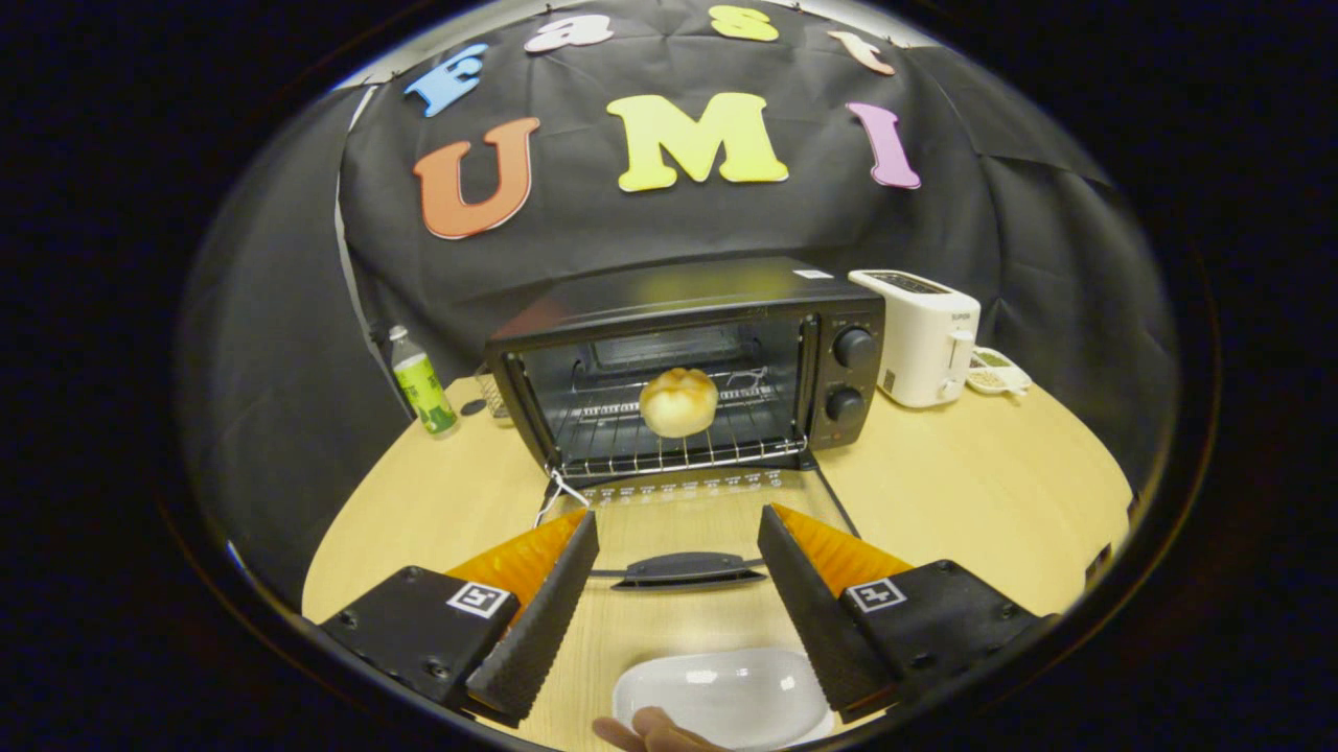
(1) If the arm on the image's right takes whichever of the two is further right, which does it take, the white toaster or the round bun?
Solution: The white toaster
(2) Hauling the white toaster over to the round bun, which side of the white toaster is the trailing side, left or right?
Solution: Right
